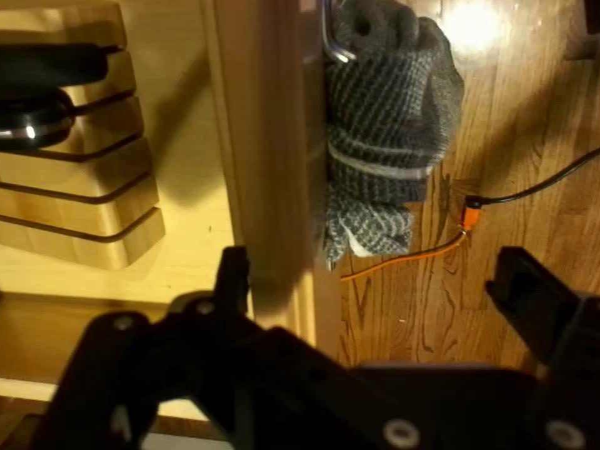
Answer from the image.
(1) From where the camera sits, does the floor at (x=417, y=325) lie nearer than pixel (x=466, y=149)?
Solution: No
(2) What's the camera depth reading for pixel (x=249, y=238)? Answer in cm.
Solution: From the viewpoint of this photo, pixel (x=249, y=238) is 15.4 cm away.
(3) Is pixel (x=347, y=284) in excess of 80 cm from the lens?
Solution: Yes
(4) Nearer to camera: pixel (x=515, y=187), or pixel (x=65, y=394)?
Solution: Pixel (x=515, y=187) and pixel (x=65, y=394) differ in depth, and the closer of them is pixel (x=65, y=394).
